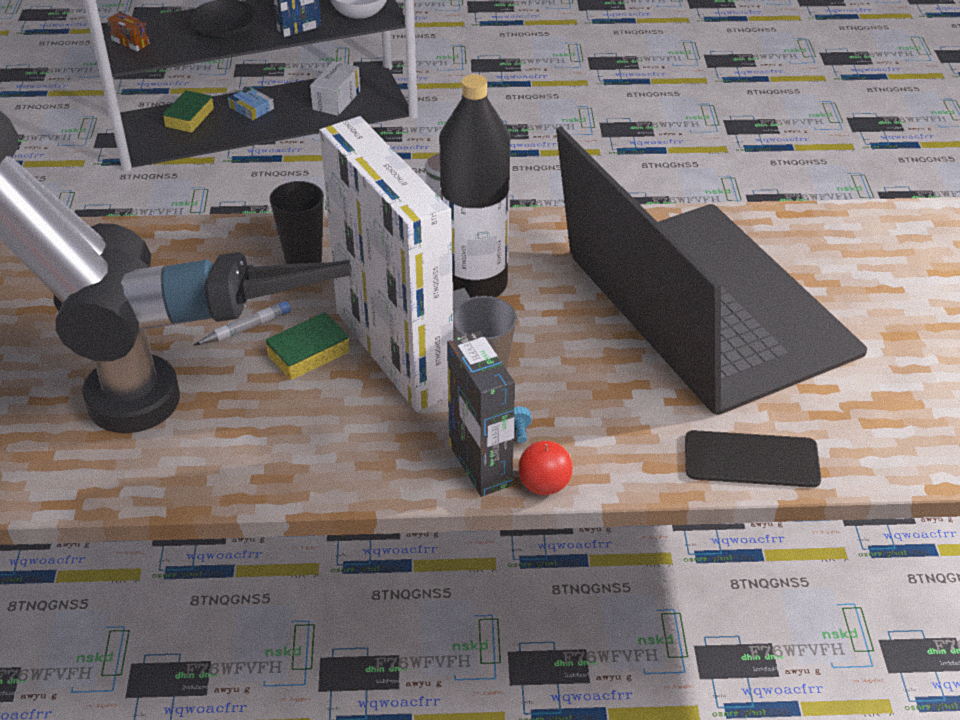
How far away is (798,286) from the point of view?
1805 mm

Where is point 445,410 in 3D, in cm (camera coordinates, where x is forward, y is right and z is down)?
(165.5, -4.2, 6.1)

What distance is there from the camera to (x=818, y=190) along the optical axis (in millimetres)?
3080

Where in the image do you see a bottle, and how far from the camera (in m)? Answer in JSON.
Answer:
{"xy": [477, 190], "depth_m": 1.674}

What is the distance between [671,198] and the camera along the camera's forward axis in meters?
3.058

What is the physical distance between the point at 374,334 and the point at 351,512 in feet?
0.823

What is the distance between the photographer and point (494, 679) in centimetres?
214.5

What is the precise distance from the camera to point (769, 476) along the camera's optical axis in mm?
1566

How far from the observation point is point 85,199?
3054mm

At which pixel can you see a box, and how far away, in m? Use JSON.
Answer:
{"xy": [481, 413], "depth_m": 1.459}

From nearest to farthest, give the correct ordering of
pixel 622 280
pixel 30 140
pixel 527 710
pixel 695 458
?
pixel 695 458, pixel 622 280, pixel 527 710, pixel 30 140

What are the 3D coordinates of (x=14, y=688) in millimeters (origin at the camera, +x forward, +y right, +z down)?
(2132, -730, 515)

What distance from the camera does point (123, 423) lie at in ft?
5.281

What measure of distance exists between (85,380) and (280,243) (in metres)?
0.367

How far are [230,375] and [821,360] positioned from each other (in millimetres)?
740

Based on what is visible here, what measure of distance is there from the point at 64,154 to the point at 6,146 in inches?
72.06

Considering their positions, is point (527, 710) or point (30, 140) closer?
point (527, 710)

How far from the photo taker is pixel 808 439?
1.609m

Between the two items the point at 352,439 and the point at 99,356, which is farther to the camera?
the point at 352,439
